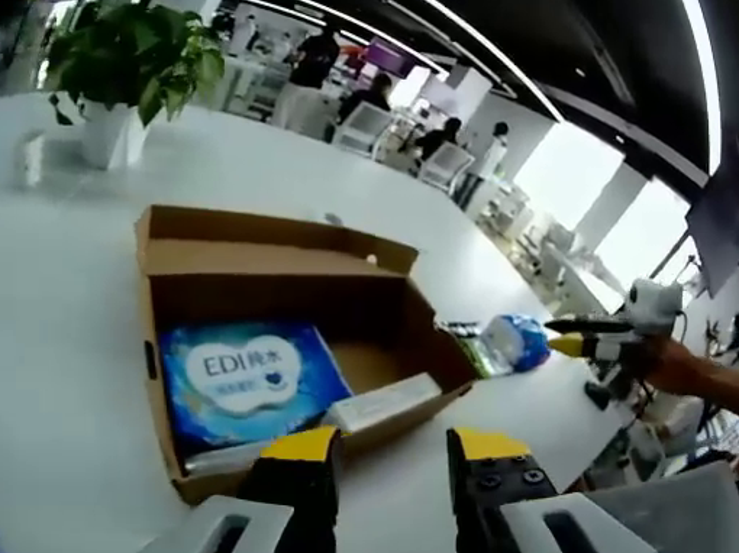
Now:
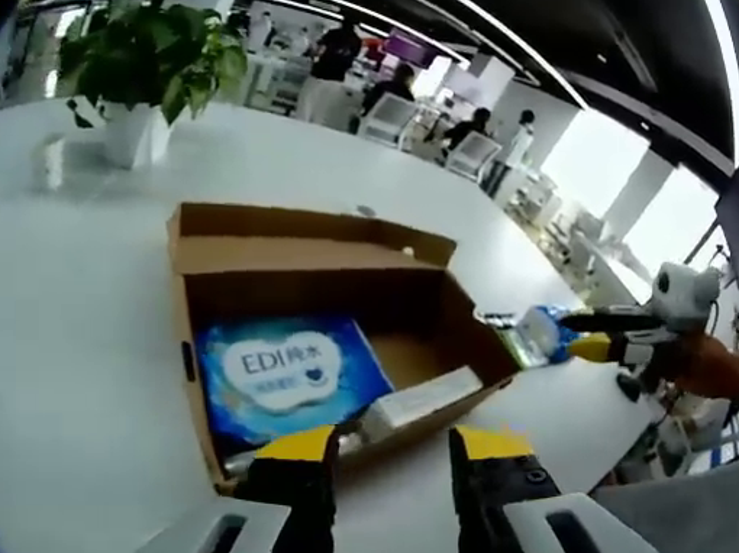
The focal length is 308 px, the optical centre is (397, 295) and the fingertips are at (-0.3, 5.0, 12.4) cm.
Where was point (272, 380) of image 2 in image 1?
[232, 383]
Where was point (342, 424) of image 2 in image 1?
[301, 428]
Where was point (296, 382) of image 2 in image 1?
[255, 386]
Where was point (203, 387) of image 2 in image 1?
[165, 388]
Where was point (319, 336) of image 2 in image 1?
[280, 341]
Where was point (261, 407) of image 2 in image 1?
[222, 409]
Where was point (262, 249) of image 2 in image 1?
[228, 254]
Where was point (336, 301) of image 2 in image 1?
[298, 307]
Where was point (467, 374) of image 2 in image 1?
[425, 380]
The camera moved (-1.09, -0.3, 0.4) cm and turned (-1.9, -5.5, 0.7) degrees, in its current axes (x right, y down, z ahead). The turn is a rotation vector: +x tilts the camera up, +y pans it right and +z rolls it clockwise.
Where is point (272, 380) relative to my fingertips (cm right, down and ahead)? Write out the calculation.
Same point in image 1: (232, 383)
Lens distortion: too large to triangulate
Depth by eye: about 23.1 cm
Right of the camera: about -10.3 cm
Down from the camera: about 7.0 cm
Offset = (right, down, depth) - fingertips = (-10.3, 7.0, 23.1) - (-0.3, 5.0, 12.4) = (-10.0, 2.0, 10.7) cm
Between the fingers? no
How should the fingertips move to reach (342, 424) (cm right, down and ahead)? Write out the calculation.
Same point in image 1: (301, 428)
Lens distortion: too large to triangulate
Depth by eye: about 23.9 cm
Right of the camera: about -4.6 cm
Down from the camera: about 10.9 cm
Offset = (right, down, depth) - fingertips = (-4.6, 10.9, 23.9) - (-0.3, 5.0, 12.4) = (-4.3, 5.9, 11.5) cm
Between the fingers? no
